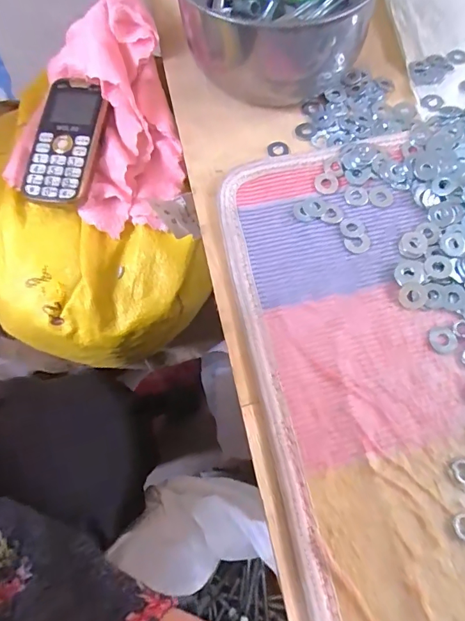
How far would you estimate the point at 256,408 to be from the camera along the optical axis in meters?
0.276

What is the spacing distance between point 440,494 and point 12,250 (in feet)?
1.286

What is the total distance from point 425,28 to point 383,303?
316 mm

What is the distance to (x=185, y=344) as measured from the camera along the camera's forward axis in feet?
1.925

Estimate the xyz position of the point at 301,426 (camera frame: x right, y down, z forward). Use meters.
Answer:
(0.042, 0.069, 0.268)

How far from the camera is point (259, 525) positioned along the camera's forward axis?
1.181ft

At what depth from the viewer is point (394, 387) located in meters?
0.274

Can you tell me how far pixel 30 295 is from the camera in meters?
0.401

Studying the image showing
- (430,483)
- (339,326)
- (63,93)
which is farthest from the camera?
(63,93)

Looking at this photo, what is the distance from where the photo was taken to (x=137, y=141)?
1.319 feet

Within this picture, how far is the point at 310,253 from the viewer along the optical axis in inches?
12.19

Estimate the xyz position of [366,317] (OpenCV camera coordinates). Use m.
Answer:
(0.092, 0.005, 0.293)

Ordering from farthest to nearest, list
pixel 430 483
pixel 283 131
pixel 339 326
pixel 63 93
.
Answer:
1. pixel 63 93
2. pixel 283 131
3. pixel 339 326
4. pixel 430 483

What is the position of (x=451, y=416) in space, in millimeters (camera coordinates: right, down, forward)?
(136, 65, 267)

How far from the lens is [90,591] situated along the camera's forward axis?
208mm

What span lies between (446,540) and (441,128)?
30.2cm

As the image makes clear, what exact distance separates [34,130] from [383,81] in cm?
33.1

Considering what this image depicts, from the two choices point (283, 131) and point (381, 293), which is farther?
point (283, 131)

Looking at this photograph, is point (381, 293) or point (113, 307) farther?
point (113, 307)

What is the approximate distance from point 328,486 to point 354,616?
61 mm

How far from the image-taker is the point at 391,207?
0.324 meters

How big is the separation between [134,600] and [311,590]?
9.6 centimetres

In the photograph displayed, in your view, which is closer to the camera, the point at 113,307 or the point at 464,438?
the point at 464,438
